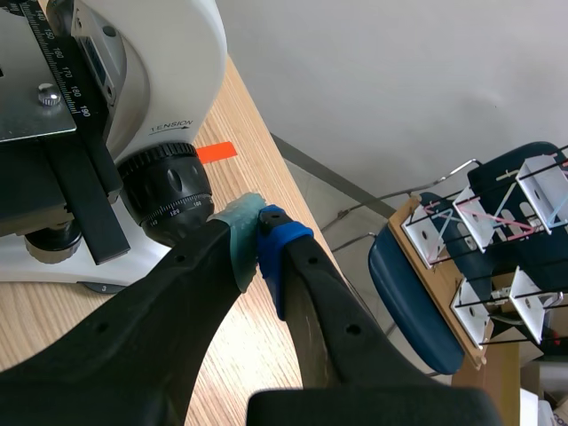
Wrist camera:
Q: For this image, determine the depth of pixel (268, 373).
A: 35.5cm
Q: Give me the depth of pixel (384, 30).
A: 93.1cm
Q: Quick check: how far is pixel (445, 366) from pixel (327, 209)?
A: 74.4cm
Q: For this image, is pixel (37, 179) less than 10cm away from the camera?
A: no
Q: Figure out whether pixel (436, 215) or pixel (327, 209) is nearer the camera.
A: pixel (436, 215)
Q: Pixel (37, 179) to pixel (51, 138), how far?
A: 1.8cm
